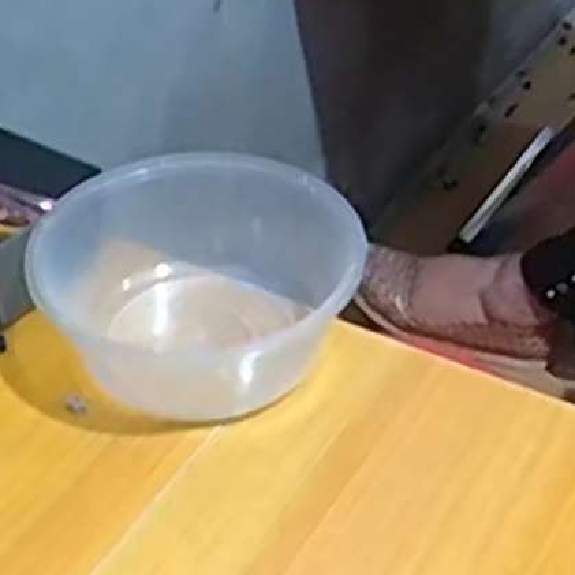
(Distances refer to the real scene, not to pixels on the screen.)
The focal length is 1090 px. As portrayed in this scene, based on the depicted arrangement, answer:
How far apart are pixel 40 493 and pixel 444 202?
3.733 ft

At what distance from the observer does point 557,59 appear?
174.4 centimetres

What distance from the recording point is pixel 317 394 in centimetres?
48.1

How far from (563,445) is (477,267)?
29.44 inches

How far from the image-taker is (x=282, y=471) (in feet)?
1.461

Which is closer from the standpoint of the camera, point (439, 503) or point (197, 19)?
point (439, 503)

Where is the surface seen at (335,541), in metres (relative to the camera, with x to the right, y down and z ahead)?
(0.018, 0.098, 0.421)

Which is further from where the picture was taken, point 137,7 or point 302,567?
point 137,7

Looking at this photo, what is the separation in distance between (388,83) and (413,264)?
0.354 metres

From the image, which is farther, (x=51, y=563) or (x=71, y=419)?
(x=71, y=419)

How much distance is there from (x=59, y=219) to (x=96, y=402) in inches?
3.33

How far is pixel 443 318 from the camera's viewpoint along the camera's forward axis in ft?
3.926

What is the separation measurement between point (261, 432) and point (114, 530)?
0.252 feet

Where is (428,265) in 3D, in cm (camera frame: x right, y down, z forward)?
(15.4, -2.4, 121.6)

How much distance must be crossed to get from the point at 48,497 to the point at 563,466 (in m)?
0.209

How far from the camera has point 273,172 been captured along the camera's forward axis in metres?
0.514

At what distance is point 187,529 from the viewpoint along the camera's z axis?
42.5cm

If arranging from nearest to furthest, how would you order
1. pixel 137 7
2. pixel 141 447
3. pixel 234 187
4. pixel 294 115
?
pixel 141 447 < pixel 234 187 < pixel 137 7 < pixel 294 115

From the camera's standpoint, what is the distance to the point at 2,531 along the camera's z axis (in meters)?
0.423

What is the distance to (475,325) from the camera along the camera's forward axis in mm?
1187

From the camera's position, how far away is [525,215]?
1.309 metres

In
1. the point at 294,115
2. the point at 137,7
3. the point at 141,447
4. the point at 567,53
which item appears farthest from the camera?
the point at 567,53

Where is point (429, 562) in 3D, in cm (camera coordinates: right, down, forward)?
(5.3, 10.4, 41.6)
